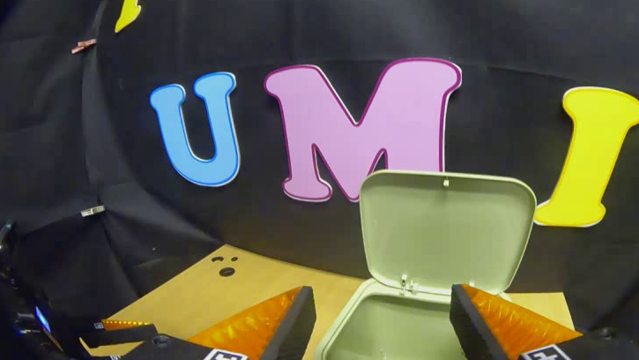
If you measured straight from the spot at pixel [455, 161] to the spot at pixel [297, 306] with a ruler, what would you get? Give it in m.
0.380
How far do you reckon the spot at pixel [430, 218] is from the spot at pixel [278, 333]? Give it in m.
0.231
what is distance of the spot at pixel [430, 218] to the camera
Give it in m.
0.282
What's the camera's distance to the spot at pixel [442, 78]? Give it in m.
0.360
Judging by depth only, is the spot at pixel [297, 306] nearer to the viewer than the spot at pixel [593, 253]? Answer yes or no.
Yes.
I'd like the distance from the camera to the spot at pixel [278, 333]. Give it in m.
0.097
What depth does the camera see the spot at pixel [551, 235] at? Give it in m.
0.387
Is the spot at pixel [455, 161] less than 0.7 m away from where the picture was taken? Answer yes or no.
Yes.
